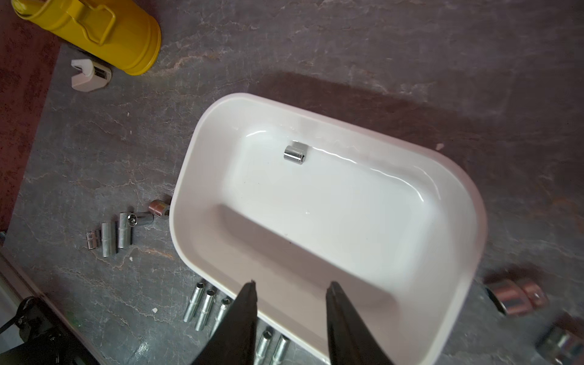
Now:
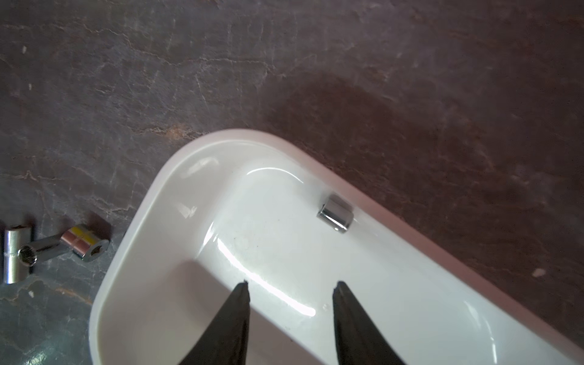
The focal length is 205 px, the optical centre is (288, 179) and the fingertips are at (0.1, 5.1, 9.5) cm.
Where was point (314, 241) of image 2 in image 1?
[286, 173]
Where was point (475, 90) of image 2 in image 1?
[362, 53]
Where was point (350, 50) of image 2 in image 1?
[290, 57]
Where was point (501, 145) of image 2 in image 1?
[387, 77]
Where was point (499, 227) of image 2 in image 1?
[403, 125]
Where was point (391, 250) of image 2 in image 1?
[335, 163]
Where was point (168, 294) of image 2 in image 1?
[209, 224]
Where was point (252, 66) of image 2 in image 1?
[241, 83]
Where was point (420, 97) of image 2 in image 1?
[333, 67]
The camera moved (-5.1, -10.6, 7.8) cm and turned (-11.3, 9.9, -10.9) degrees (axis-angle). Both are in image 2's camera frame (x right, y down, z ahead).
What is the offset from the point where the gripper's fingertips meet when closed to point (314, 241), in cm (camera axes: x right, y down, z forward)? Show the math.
Same point in image 1: (286, 173)
Lens distortion: small
With the camera's turn undone = (286, 173) rotated by (11.3, -9.9, 10.9) degrees = (255, 128)
Disparity in y = 128 - 241 = -113 px
Pixels from centre = 128 - 179 = -51 px
Depth = (focal length * move down - pixels from centre * move ahead) / disparity = (205 * (-10.6) - (-51) * 7.8) / (-113) = (-2173 - (-397.8)) / (-113) = -1775.2 / (-113) = 15.7 cm
Right of the camera ~ 2.0 cm
Down from the camera ~ 4.4 cm
Offset = (right, down, depth) - fingertips = (2.0, 4.4, 15.7) - (0.1, 5.1, 9.5) = (1.9, -0.7, 6.2) cm
Between the fingers? no
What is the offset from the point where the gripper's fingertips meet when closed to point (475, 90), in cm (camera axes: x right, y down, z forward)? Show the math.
Same point in image 1: (362, 53)
Lens distortion: small
With the camera's turn undone = (362, 53) rotated by (11.3, -9.9, 10.9) degrees = (360, 15)
Disparity in x = 360 - 475 = -115 px
Pixels from centre = 360 - 288 = 72 px
Depth = (focal length * move right - pixels from centre * move ahead) / disparity = (205 * (-5.1) - 72 * 7.8) / (-115) = (-1045.5 - 561.6) / (-115) = -1607.1 / (-115) = 14.0 cm
Right of the camera ~ 12.9 cm
Down from the camera ~ -5.7 cm
Offset = (right, down, depth) - fingertips = (12.9, -5.7, 14.0) - (0.1, 5.1, 9.5) = (12.8, -10.8, 4.5) cm
Between the fingers? no
